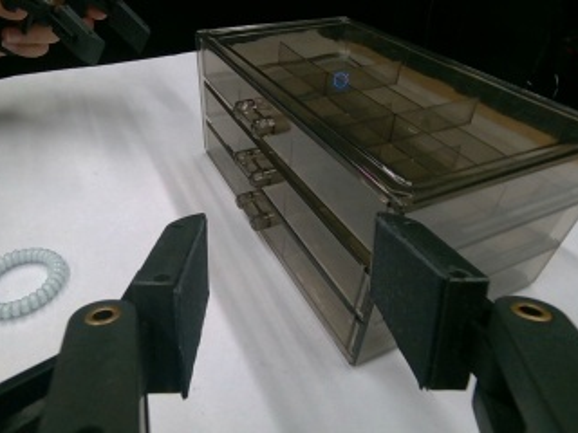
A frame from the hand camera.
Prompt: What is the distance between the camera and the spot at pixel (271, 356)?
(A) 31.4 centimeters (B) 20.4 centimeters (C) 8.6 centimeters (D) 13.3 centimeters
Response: B

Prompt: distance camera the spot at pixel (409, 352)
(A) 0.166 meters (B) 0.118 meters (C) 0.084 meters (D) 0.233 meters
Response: C

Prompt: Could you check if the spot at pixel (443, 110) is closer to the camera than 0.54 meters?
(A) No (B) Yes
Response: B

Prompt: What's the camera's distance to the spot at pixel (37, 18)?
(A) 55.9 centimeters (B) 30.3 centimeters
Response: B

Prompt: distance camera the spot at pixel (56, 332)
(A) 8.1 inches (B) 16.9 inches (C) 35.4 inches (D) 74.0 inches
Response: A

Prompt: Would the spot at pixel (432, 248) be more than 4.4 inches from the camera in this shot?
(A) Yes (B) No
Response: B

